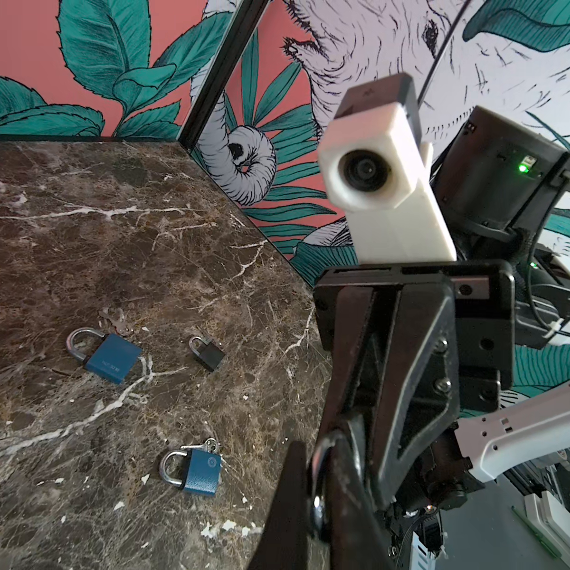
teleop check: sideways distance from claw to the blue padlock at pixel (115, 355)? In inches, please. Roughly is fine. Answer: Maybe 9 inches to the left.
Guess how far the dark padlock at pixel (204, 349) is from the lens. In inches, please. Roughly is fine. Answer: About 17 inches.
How far should I advance the hand so its fingertips are level with the blue padlock at pixel (115, 355)? In inches, please. Roughly is fine. Answer: 9 inches.
How far do the fingertips need to slide left or right to match up with the dark padlock at pixel (204, 349)? In inches, please. Roughly is fine. Answer: Around 6 inches to the left.
